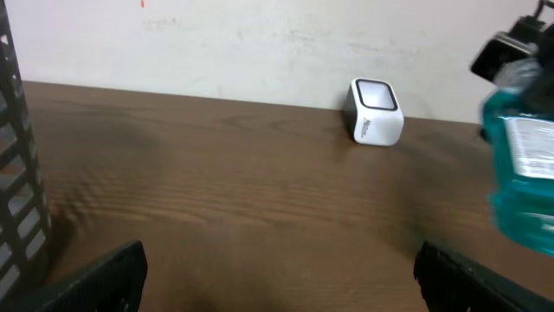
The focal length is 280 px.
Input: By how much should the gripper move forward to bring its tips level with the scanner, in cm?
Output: approx. 41.0 cm
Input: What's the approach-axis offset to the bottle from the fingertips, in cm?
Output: approx. 9.3 cm
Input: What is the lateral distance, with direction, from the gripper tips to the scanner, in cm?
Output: 16.7 cm to the right
